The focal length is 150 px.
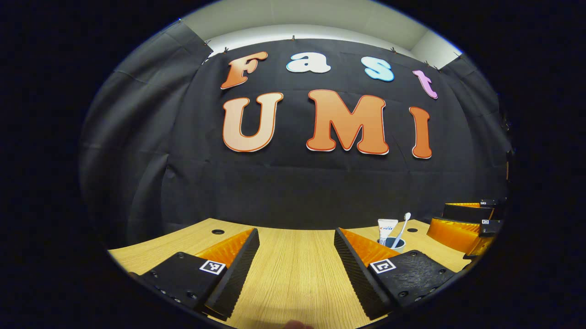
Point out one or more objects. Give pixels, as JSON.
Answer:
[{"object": "cup", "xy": [399, 246]}]

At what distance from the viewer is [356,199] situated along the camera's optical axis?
0.552m

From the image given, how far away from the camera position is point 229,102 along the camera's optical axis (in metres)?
0.598

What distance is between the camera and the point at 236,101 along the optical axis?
0.593 metres

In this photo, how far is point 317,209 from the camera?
22.18 inches

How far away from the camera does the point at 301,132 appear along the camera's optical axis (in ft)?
1.880

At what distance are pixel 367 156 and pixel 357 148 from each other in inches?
2.35

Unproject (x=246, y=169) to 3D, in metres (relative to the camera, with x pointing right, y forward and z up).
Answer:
(-0.194, 0.588, -0.008)

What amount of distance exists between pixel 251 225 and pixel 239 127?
50.3 centimetres

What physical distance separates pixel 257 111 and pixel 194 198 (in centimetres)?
59.9

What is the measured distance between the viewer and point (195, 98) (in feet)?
2.114

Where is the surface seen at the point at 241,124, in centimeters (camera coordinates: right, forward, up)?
(-22.8, 59.3, 21.4)

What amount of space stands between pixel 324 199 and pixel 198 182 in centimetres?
61.8

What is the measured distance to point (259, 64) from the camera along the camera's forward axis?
0.583 metres

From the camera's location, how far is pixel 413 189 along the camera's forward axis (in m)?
0.519
